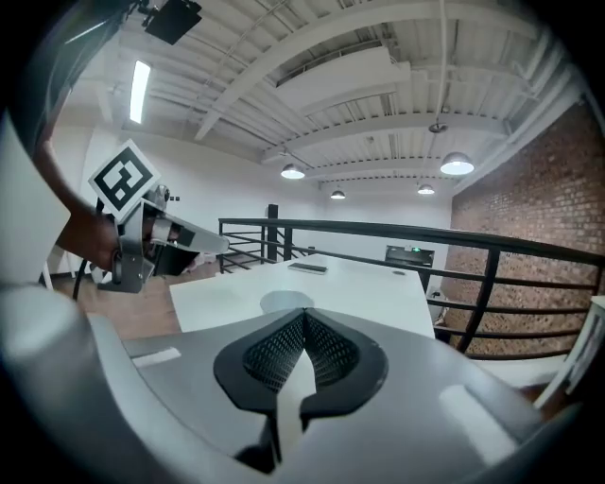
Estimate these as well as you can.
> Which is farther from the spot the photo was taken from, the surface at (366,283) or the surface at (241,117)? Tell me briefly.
the surface at (241,117)
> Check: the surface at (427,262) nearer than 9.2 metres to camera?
yes
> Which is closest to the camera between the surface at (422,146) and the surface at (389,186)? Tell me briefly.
I'd say the surface at (422,146).
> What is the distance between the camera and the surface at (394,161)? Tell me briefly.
3.46 metres or so.
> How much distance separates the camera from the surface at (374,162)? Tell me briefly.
About 3.80 metres from the camera.
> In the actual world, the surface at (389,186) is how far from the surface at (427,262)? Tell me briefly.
Approximately 3.40 metres.
